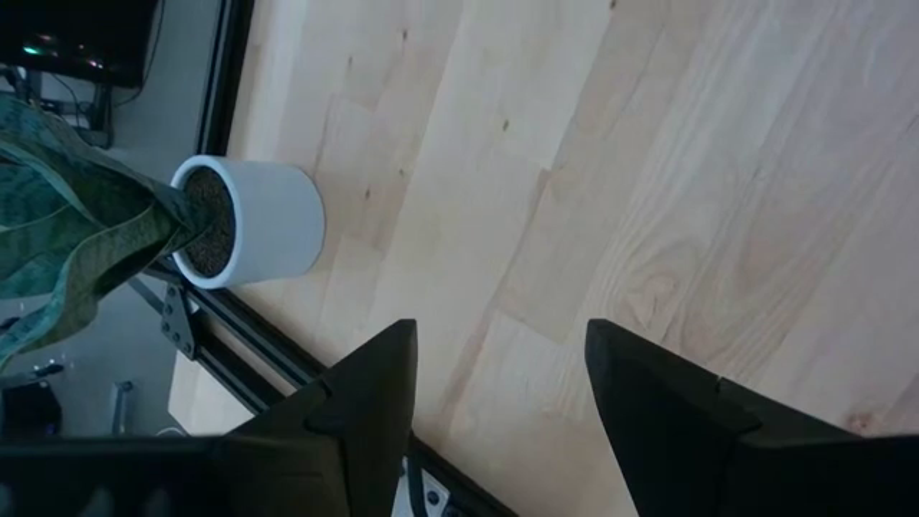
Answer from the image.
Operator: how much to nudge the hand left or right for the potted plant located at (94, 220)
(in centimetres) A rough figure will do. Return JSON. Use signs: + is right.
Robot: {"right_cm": -21}
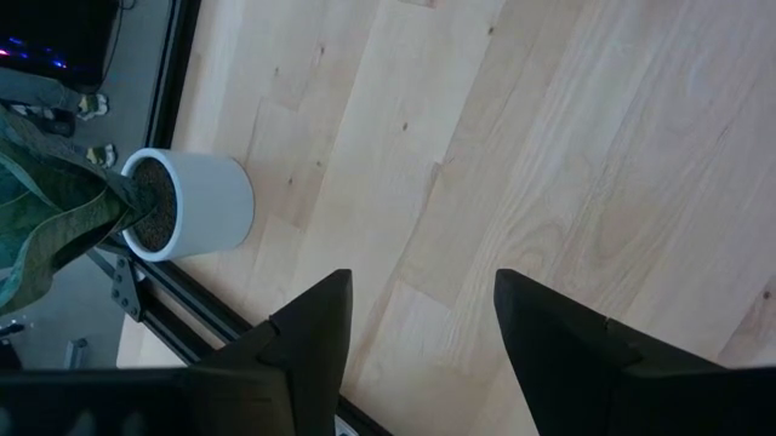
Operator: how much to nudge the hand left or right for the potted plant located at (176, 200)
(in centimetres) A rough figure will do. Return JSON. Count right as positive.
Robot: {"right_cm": -18}
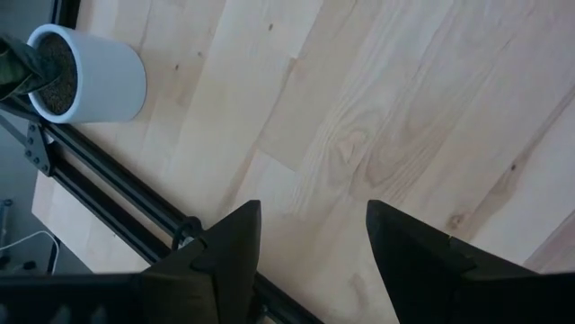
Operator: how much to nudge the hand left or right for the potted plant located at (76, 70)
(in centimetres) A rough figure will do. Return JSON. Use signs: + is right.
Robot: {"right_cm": -22}
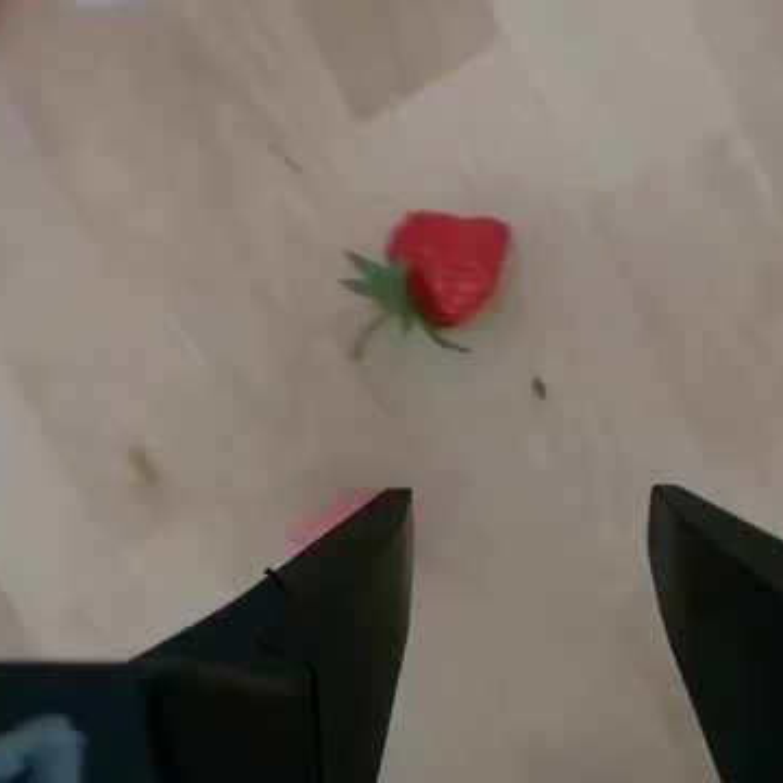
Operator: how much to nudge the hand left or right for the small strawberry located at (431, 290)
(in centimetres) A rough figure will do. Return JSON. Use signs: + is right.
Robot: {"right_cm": -2}
